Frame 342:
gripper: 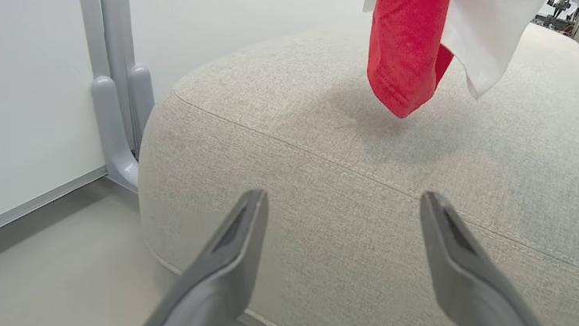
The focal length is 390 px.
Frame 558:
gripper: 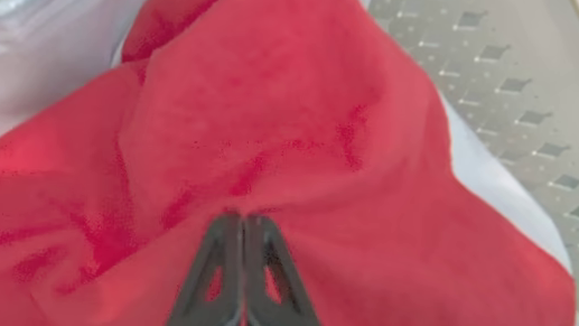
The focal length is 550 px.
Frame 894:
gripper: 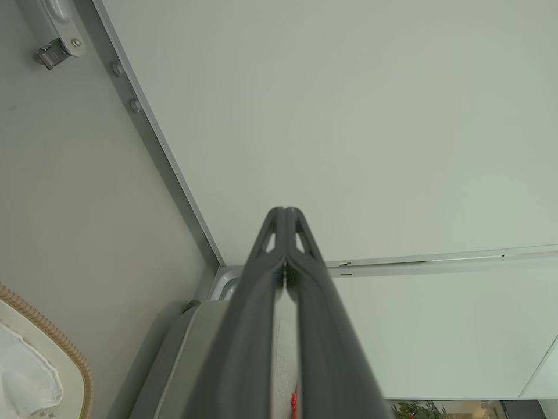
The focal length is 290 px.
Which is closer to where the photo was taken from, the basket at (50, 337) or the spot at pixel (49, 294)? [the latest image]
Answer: The basket at (50, 337) is nearer.
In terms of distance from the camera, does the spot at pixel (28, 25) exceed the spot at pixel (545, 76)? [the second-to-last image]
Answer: no
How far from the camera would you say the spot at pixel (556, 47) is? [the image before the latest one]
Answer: About 6.9 inches from the camera.
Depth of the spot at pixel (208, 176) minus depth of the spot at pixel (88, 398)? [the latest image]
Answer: I'd say 16.9 inches.
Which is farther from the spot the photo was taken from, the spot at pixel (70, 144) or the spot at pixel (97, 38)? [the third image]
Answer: I'd go with the spot at pixel (97, 38).
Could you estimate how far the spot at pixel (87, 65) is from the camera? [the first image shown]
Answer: I'd estimate 26.6 inches.
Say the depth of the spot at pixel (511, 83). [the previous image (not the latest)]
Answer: That's 7.4 inches.
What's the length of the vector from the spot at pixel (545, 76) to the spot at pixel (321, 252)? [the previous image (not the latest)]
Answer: It comes to 4.0 inches.
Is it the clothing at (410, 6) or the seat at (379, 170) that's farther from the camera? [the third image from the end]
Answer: The seat, by depth.
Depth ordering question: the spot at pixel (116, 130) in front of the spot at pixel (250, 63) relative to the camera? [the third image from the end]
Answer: no
